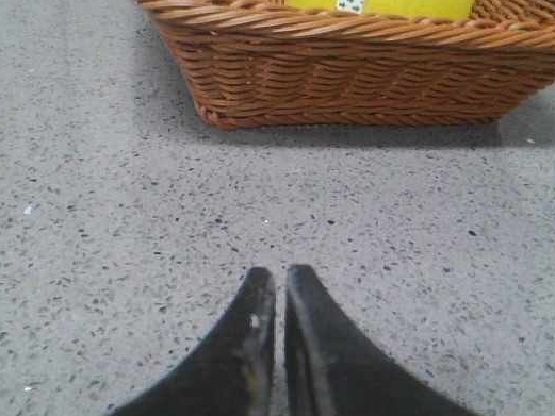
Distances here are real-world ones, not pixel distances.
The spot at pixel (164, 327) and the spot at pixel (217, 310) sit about 2 cm from each other.
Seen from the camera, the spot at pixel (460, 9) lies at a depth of 28 cm.
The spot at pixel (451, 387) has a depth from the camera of 16 cm.
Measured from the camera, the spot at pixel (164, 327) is 17 cm away.
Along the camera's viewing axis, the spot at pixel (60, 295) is 17 cm out.
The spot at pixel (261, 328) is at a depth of 9 cm.
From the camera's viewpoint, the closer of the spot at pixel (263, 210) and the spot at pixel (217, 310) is the spot at pixel (217, 310).
